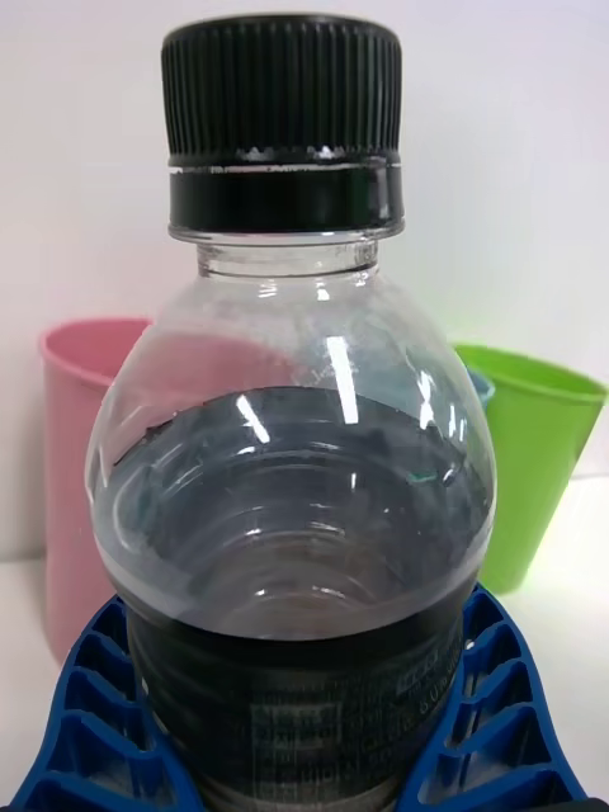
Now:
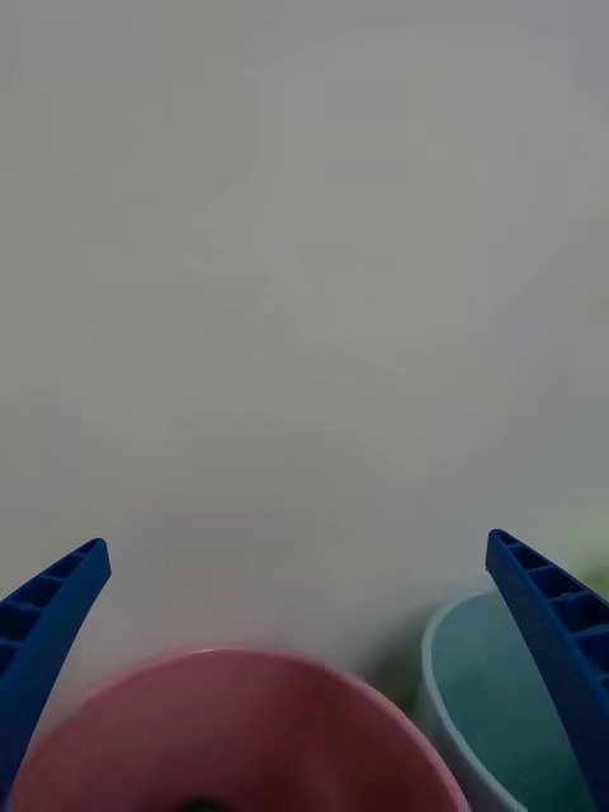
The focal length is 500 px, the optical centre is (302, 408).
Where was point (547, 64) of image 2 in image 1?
out of view
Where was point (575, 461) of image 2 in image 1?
[409, 257]
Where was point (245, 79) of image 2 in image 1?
out of view
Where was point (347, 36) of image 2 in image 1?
out of view
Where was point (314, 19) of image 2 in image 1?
out of view
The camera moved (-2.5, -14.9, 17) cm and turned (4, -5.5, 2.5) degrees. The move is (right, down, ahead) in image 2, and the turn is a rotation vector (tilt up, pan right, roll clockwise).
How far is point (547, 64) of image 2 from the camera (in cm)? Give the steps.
Match in image 1: out of view, so can't triangulate
Depth ~ 22.4 cm
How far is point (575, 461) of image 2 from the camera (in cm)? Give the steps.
Match in image 1: (409, 257)
Lens distortion: small
Without the rotation = (409, 257) rotated by (-4, 5.5, -2.5) degrees = (452, 286)
Parallax in y = 286 - 461 = -175 px
Pixels from centre = 286 - 408 = -122 px
Depth = (focal length * move down - pixels from centre * move ahead) / parallax = (500 * (-14.9) - (-122) * 17) / (-175) = (-7450 - (-2074)) / (-175) = -5376 / (-175) = 30.7 cm
